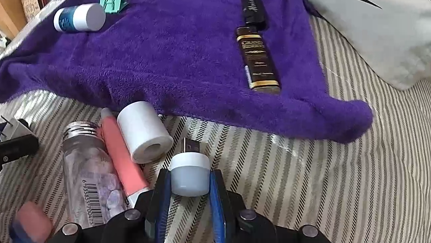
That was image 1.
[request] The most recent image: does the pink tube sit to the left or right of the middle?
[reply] left
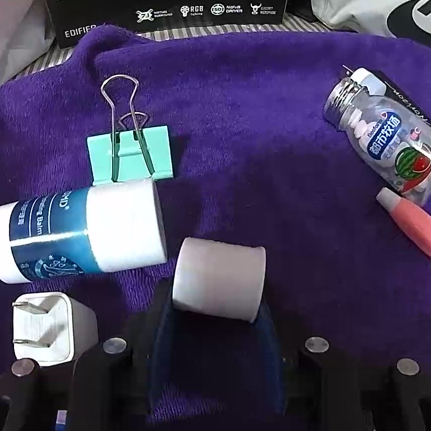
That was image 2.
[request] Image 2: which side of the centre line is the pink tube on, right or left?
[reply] right
